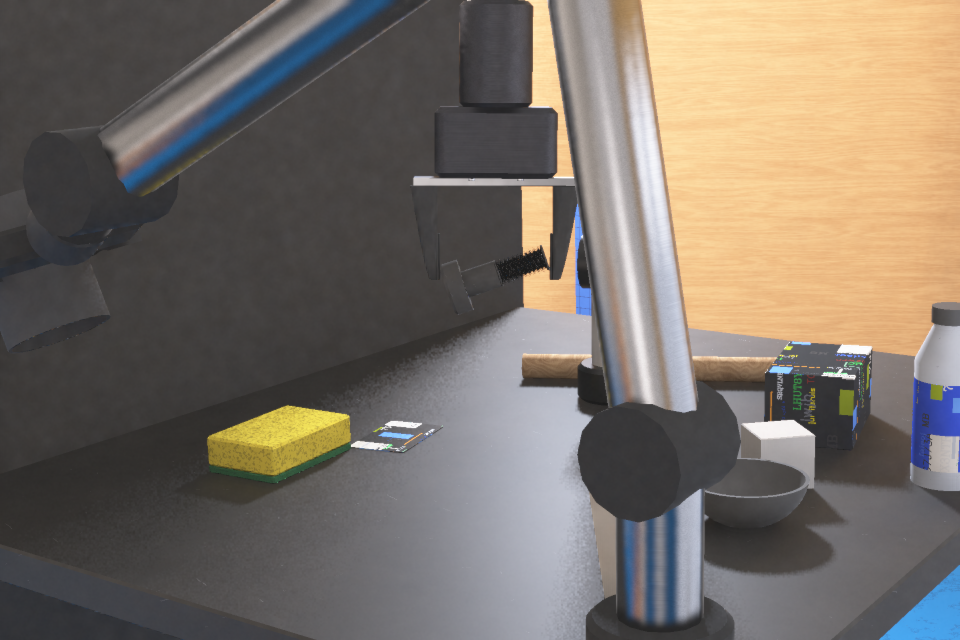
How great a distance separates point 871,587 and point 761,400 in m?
0.47

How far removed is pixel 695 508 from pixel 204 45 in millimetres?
782

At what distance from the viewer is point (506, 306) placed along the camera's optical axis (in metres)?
1.91

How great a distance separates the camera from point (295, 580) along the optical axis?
106.1 cm

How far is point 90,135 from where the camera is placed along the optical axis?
0.96 meters

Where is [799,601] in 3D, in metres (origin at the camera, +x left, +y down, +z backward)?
(-0.209, 0.184, -1.006)

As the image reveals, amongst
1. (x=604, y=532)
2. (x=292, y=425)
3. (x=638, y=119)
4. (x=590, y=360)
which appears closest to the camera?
(x=638, y=119)

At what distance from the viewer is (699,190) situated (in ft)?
12.68

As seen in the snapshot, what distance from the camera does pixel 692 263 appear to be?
3.91m

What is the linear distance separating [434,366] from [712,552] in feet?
1.96

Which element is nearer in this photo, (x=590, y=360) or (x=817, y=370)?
(x=817, y=370)

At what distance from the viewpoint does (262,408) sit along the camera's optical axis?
4.901ft

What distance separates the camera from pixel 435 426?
55.78 inches

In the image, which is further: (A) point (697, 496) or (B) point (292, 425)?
(B) point (292, 425)

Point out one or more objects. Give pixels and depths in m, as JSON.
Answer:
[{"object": "bolt", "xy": [487, 277], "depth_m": 1.091}, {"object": "sponge", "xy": [279, 444], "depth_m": 1.269}]

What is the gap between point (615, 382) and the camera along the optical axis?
2.831ft

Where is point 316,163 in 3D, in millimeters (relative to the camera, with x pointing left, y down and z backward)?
(169, -162, -1594)

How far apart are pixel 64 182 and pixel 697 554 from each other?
44.7 centimetres
